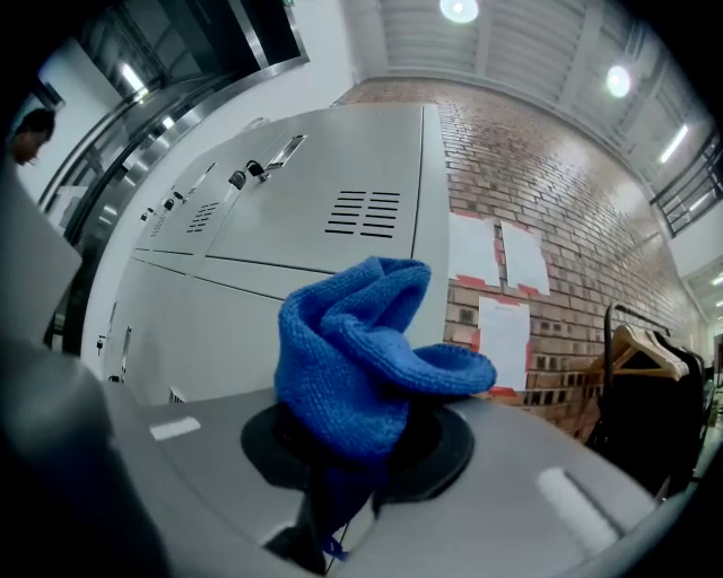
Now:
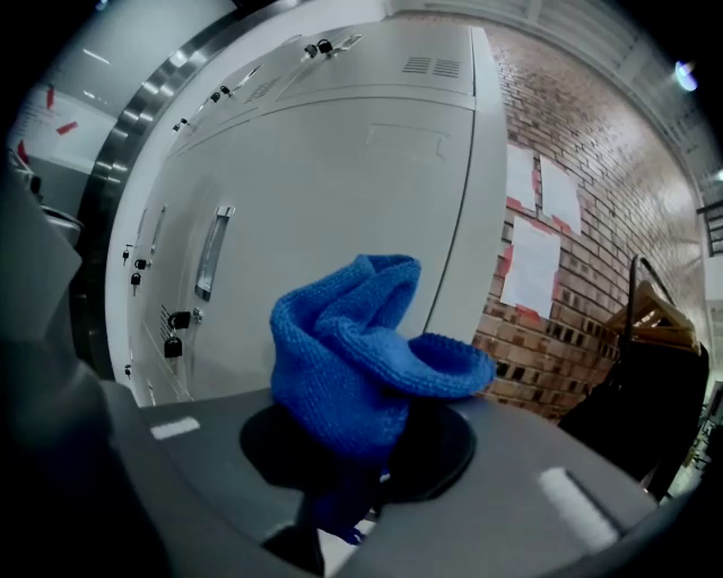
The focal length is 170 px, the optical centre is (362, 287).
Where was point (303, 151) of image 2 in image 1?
[226, 372]
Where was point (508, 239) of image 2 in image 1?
[474, 323]
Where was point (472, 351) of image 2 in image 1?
on the gripper
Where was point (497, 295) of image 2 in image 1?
hidden
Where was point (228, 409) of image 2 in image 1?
on the gripper
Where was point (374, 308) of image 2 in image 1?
on the gripper
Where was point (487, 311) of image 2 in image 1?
hidden
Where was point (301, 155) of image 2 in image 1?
[225, 376]
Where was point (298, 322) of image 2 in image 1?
on the gripper
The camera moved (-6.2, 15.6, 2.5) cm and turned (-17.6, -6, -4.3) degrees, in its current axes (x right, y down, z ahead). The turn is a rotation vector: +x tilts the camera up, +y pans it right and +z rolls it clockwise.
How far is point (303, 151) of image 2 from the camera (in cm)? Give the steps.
Match in image 1: (226, 372)
Lens distortion: too large to triangulate
Depth ≈ 13.2 cm
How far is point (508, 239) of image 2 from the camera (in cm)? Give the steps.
Match in image 1: (474, 323)
Lens distortion: too large to triangulate
Depth ≈ 44.8 cm
